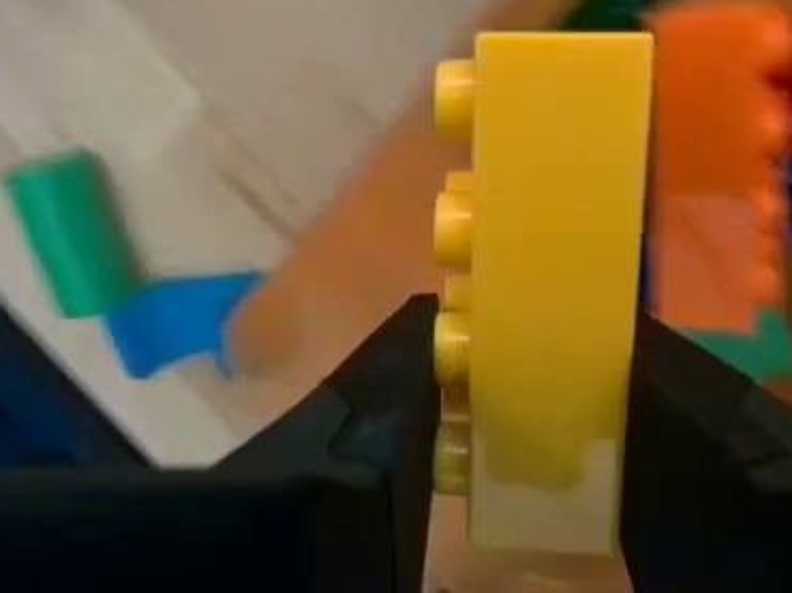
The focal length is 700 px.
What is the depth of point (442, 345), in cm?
8.4
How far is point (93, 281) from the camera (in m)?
0.269
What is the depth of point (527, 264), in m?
0.080
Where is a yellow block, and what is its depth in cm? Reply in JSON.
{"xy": [561, 118], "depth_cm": 7.5}
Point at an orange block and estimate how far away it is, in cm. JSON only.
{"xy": [722, 43], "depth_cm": 12.2}
